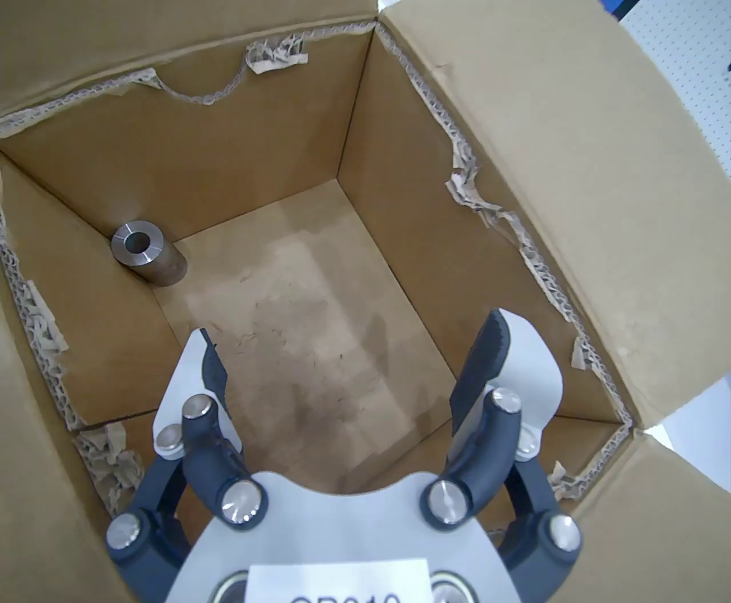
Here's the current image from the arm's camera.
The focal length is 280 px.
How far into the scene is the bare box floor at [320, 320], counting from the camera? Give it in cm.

Roughly 27.7 cm

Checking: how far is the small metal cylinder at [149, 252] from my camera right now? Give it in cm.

Roughly 21.1 cm

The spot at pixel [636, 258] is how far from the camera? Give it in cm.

Roughly 15.8 cm

